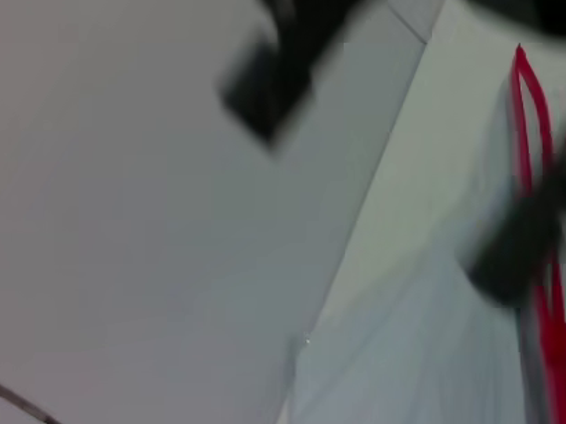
Estimate how far from the lens the spot at pixel (17, 29) is. In centimetres, please. Digits only.
=> 45.5
So how far away from us is the spot at pixel (162, 261) in this picture? In centimetres, please. Digits only.
=> 48.9
Does the spot at pixel (192, 64) sit beyond the 83 cm mark from the camera?
=> no
Need depth of the spot at pixel (251, 397) from the camera. In centimetres, please. Digits only.
=> 51.4
Measure the spot at pixel (383, 383) to the spot at pixel (264, 227), straight line. In centimetres, please. Digits only.
=> 14.3
What's the z-distance of the spot at pixel (264, 227) from the camera? In centimetres, please. Digits only.
=> 55.2
